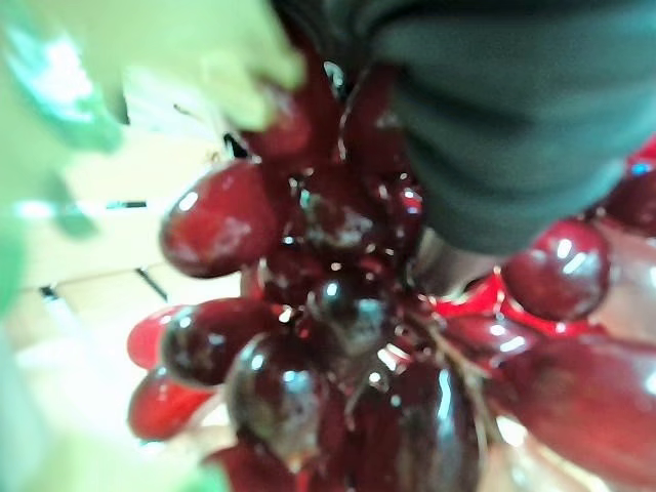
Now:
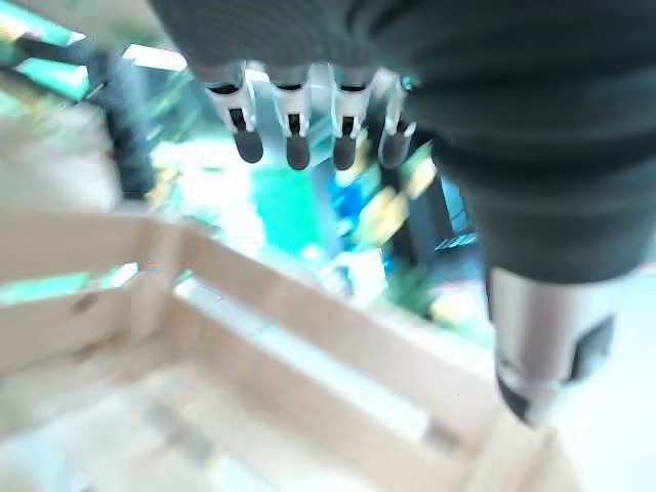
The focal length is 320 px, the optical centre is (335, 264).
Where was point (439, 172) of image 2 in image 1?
moved
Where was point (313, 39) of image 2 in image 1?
moved
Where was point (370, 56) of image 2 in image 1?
moved
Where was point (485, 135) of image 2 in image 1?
on the gripper
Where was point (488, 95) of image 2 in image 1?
on the gripper
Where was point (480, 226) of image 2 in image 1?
moved
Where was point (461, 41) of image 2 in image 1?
on the gripper
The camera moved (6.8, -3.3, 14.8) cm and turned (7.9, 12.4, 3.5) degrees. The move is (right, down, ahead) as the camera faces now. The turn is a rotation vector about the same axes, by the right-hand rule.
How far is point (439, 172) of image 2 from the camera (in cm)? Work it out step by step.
In image 1: it moved, so can't triangulate
Depth ≈ 8.0 cm
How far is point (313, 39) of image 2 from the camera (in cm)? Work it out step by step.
In image 1: it moved, so can't triangulate
Depth ≈ 6.6 cm
